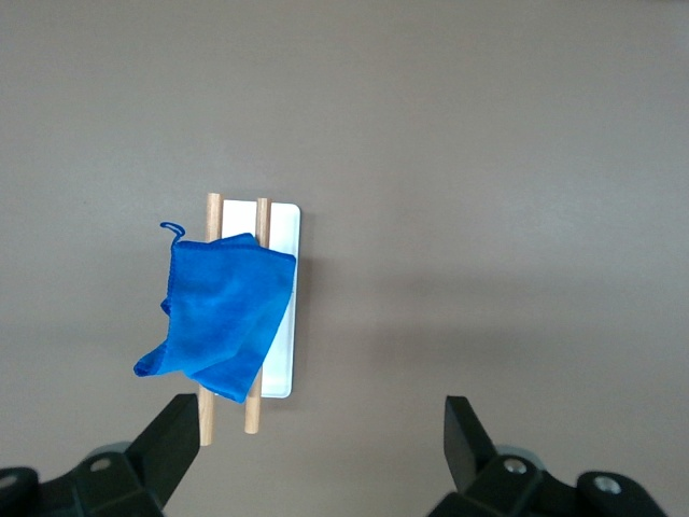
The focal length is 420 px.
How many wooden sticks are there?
Two.
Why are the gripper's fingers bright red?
The gripper's fingers are actually black, not bright red.
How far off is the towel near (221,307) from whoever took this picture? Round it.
About 36 centimeters.
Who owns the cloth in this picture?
Can't tell from the photo.
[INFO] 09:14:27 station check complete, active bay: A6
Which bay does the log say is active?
Bay A6.
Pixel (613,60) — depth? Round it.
About 53 centimeters.
